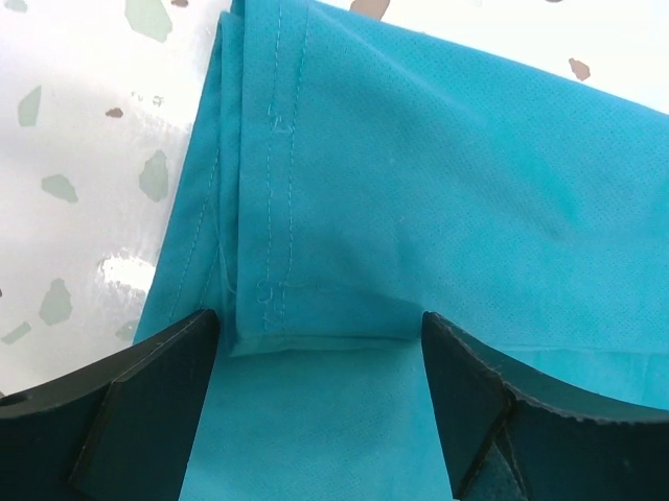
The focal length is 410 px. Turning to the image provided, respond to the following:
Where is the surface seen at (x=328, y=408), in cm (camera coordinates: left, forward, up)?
(0.5, 16.5, -6.3)

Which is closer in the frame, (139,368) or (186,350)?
(139,368)

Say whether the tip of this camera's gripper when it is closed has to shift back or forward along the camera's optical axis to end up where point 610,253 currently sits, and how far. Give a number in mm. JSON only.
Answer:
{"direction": "forward", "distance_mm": 22}

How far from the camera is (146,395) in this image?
0.09 meters

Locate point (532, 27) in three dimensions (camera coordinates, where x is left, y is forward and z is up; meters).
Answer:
(-0.072, 0.152, 0.085)

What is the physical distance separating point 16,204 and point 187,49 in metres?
0.08

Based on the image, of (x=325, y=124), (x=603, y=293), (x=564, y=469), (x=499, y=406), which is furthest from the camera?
(x=603, y=293)

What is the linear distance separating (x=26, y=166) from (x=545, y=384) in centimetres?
16.3

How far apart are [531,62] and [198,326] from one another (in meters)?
0.15

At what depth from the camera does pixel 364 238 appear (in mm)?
148

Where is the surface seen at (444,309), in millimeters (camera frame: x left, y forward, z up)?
(-41, 161, -22)

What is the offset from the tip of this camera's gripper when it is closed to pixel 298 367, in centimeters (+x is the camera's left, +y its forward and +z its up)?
(0.8, 1.0, -2.0)

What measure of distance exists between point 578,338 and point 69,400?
18.7cm

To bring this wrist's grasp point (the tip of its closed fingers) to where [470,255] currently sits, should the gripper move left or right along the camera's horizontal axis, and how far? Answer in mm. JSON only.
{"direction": "right", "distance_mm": 58}

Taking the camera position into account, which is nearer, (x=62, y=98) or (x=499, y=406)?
(x=499, y=406)

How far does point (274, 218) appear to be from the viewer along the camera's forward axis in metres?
0.14

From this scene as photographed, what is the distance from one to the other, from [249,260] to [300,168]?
0.04 meters

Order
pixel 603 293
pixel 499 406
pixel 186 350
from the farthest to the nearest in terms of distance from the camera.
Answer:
pixel 603 293, pixel 186 350, pixel 499 406

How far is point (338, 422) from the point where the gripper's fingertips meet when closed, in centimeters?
4.9

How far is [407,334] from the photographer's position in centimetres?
15.8

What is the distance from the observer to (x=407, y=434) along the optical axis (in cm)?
17.4

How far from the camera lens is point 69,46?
0.419 feet

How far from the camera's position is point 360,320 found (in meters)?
0.15

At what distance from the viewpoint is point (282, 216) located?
0.460ft

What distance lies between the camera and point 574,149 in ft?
0.51

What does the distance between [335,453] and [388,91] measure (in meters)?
0.14

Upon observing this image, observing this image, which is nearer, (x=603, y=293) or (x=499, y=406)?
(x=499, y=406)
